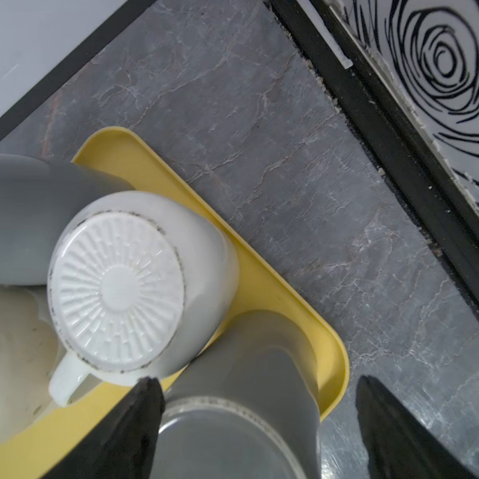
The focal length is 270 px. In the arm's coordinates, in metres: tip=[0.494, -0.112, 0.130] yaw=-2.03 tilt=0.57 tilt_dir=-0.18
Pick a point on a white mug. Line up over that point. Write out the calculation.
White mug: pixel (133, 286)
Spot straight below the gripper: (257, 387)
Gap right in the picture ≈ -0.062 m
Gap up in the picture ≈ 0.032 m
Picture right, in the arm's axes = (cos(yaw), sin(yaw)) = (cos(-2.03), sin(-2.03)) = (-0.443, -0.896)
Picture up, in the arm's axes = (-sin(yaw), cos(yaw)) = (0.896, -0.443)
Move = gap right * picture right + gap up * picture up = -0.062 * (-0.443, -0.896) + 0.032 * (0.896, -0.443) = (0.056, 0.041) m
Target = tip + move = (0.494, -0.112) + (0.056, 0.041) = (0.550, -0.071) m
Length of the move = sqrt(0.056^2 + 0.041^2) = 0.069 m
Already lined up (within 0.02 m)? 0.069 >= 0.02, so no
